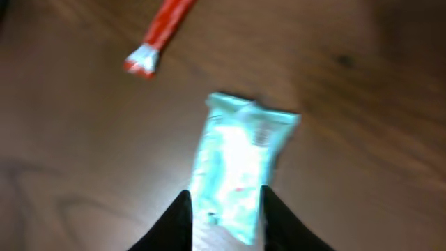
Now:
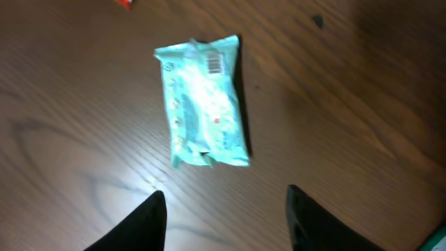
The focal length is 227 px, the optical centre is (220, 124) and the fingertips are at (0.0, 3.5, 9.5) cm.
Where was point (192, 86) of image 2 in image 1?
[229, 148]
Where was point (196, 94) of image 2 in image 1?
[230, 157]
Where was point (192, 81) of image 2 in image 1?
[231, 143]
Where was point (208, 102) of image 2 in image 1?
[238, 169]
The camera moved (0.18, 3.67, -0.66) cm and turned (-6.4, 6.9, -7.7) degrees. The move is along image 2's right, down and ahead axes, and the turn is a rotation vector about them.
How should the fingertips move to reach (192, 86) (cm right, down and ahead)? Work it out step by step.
Match in image 1: (229, 148)
Lens distortion: small
Without the rotation = (229, 148) rotated by (6.4, -6.9, 7.7) degrees = (200, 122)
Parallax in y = 122 − 86 = 36 px
Pixels from centre = 122 − 124 = -2 px
Depth = (focal length × move down − pixels from centre × move ahead) / parallax = (227 × 3.67 − (-2) × (-0.66)) / 36 = (833.09 − 1.32) / 36 = 831.77 / 36 = 23.1 cm
Right of the camera = (x − centre x) × depth / focal length = (192 − 220) × 23.1 / 227 = -2.8 cm
Down from the camera = (y − centre y) × depth / focal length = (86 − 124) × 23.1 / 227 = -3.9 cm
From the fingertips = (right, down, depth) − fingertips = (-2.8, -3.9, 23.1) − (0.0, 3.5, 9.5) = (-2.8, -7.4, 13.6) cm
Is that point where the fingertips would close? no
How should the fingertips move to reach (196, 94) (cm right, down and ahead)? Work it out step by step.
Match in image 1: (230, 157)
Lens distortion: small
Without the rotation = (230, 157) rotated by (6.4, -6.9, 7.7) degrees = (200, 131)
Parallax in y = 131 − 94 = 37 px
Pixels from centre = 131 − 124 = 7 px
Depth = (focal length × move down − pixels from centre × move ahead) / parallax = (227 × 3.67 − 7 × (-0.66)) / 37 = (833.09 − (-4.62)) / 37 = 837.71 / 37 = 22.6 cm
Right of the camera = (x − centre x) × depth / focal length = (196 − 220) × 22.6 / 227 = -2.4 cm
Down from the camera = (y − centre y) × depth / focal length = (94 − 124) × 22.6 / 227 = -3.0 cm
From the fingertips = (right, down, depth) − fingertips = (-2.4, -3.0, 22.6) − (0.0, 3.5, 9.5) = (-2.4, -6.5, 13.1) cm
Is that point where the fingertips would close? no
